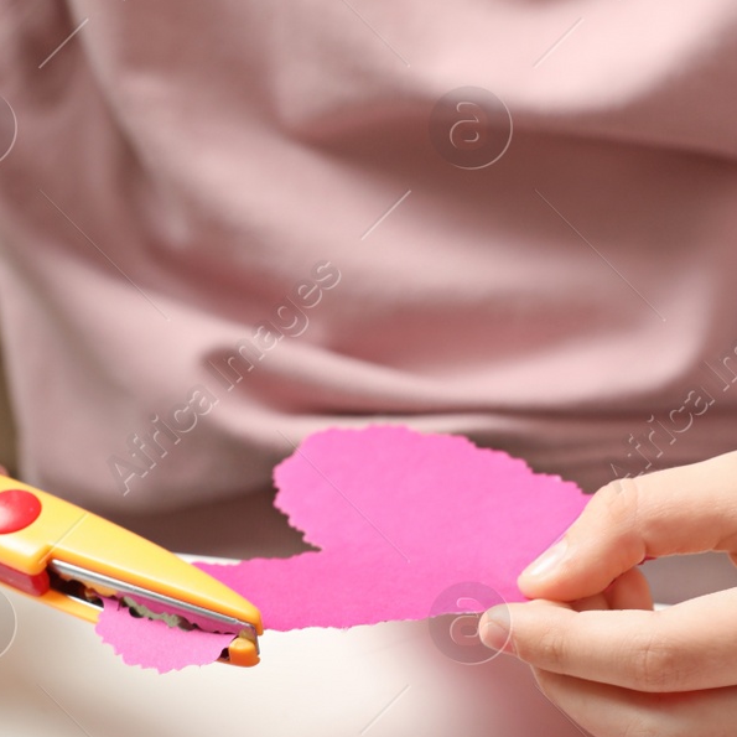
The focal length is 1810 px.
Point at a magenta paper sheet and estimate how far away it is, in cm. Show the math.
Pixel: (382, 538)
Endpoints: (100, 633), (572, 482)
Apparent size = sqrt((572 - 100)^2 + (633 - 482)^2) = 496 px
Actual size ≈ 11.0 cm
Depth = focal length * actual size / apparent size = 1810 * 11.0 / 496 = 40.1 cm
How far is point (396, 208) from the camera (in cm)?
51.3
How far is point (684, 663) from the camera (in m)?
0.365
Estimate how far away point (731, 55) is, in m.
0.483
